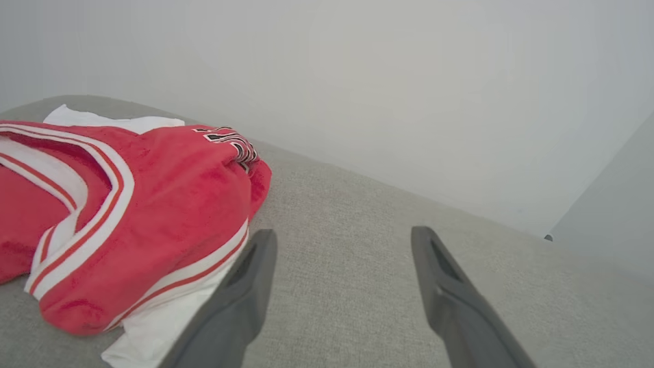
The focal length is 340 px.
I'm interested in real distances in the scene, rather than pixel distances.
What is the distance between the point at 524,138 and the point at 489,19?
0.240 m

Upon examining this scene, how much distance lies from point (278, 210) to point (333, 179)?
9.9 cm

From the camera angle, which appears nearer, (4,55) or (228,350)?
(228,350)

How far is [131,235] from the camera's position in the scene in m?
0.197

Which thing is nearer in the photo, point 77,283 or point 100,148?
point 77,283

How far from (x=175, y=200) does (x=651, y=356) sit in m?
0.430

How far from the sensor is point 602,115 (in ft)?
1.918

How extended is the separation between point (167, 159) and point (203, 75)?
1.369 ft

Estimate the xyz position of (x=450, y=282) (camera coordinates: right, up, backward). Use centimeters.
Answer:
(2.9, -2.3, -7.7)

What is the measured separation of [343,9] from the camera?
20.71 inches

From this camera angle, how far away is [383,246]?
1.048 ft

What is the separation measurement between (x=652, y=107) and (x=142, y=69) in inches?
36.76

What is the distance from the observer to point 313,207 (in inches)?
13.59

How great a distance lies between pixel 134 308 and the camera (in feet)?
0.661

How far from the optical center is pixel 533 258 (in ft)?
1.200

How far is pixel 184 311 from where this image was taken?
0.212 meters

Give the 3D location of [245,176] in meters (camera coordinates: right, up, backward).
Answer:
(-0.060, 0.006, -0.251)

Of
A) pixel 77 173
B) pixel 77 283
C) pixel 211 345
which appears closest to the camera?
pixel 211 345

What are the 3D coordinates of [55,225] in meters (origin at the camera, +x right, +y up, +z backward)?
(-0.163, -0.025, -0.207)

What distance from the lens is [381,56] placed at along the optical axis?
0.562m

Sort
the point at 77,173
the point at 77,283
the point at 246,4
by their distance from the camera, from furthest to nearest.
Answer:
the point at 246,4
the point at 77,173
the point at 77,283

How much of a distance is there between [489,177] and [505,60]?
240mm

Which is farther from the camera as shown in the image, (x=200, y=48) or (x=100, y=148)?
(x=200, y=48)
